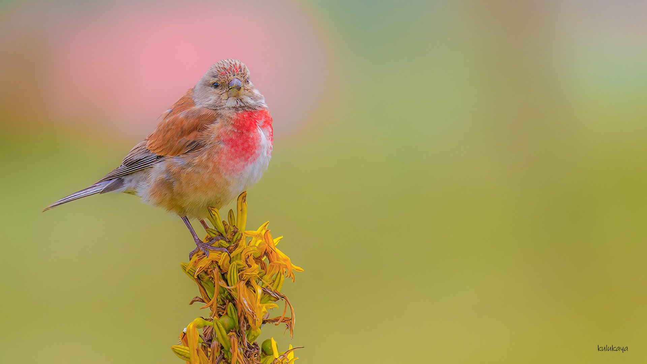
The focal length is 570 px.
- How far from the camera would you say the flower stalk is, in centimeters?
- 23.0 cm.
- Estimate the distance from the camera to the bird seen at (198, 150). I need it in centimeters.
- 28.9 cm.
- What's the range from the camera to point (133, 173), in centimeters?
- 31.1 cm.
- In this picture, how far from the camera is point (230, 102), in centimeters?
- 29.5 cm.
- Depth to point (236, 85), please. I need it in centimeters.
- 28.7 cm.
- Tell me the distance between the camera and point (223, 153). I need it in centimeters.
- 28.1 cm.
